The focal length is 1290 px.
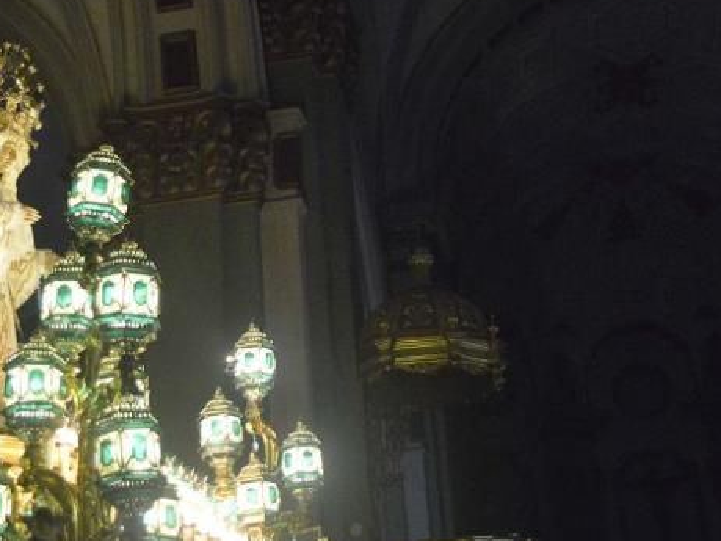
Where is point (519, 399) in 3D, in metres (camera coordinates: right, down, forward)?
(2.39, 1.92, 19.33)

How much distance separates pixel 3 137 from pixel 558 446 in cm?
1540

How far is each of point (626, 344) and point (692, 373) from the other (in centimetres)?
116

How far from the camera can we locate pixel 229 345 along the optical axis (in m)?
7.11

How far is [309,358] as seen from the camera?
7.33m

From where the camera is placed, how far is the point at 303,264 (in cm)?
759

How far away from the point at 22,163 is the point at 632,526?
16.0m

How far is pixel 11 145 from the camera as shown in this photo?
5.81 m

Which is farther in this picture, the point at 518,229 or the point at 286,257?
the point at 518,229

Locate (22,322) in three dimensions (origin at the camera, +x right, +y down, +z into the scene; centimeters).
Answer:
(-269, 41, 1035)

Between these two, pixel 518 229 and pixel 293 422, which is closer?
pixel 293 422

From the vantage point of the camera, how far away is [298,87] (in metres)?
8.18

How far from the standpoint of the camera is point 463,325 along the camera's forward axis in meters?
8.85

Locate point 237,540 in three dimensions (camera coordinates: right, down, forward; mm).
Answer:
(-529, 1161, 5617)

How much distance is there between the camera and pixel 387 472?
30.6 feet

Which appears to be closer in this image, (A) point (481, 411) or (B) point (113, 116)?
(B) point (113, 116)

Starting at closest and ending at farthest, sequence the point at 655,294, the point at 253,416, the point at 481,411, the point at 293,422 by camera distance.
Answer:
the point at 253,416
the point at 293,422
the point at 481,411
the point at 655,294

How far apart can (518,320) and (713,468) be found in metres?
3.85

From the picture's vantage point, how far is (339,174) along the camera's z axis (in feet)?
26.8

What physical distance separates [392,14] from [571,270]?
1000cm

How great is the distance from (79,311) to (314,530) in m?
2.21

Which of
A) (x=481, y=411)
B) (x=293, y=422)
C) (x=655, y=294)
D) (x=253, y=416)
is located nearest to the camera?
(x=253, y=416)

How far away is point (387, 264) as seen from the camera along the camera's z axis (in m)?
12.6
